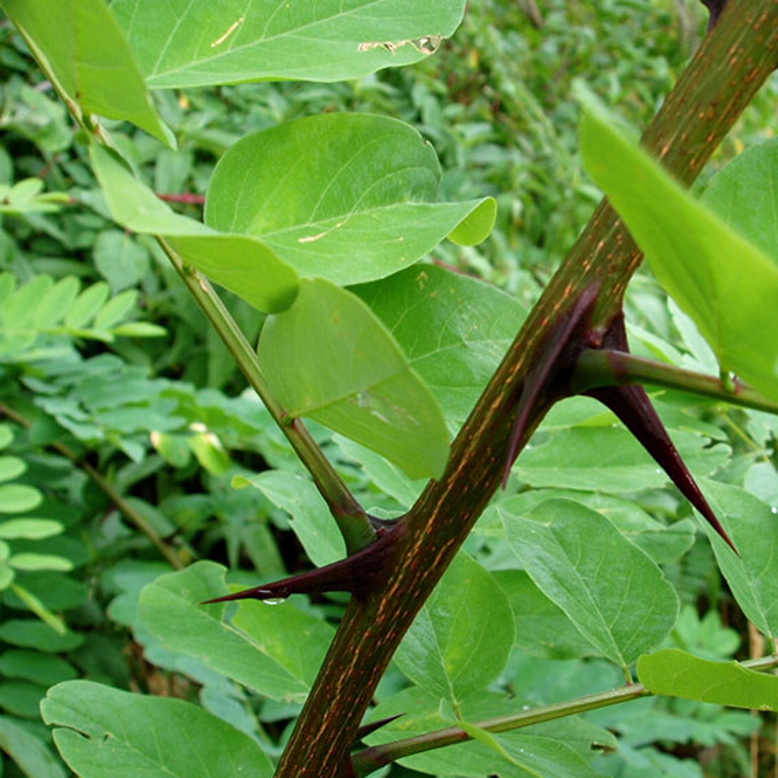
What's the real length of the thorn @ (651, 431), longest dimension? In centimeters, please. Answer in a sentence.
That's around 3.1 cm.
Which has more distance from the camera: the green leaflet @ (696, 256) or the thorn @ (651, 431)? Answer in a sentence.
The thorn is the more distant one.
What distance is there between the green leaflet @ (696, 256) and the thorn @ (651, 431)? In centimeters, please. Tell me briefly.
Around 3.9 cm.
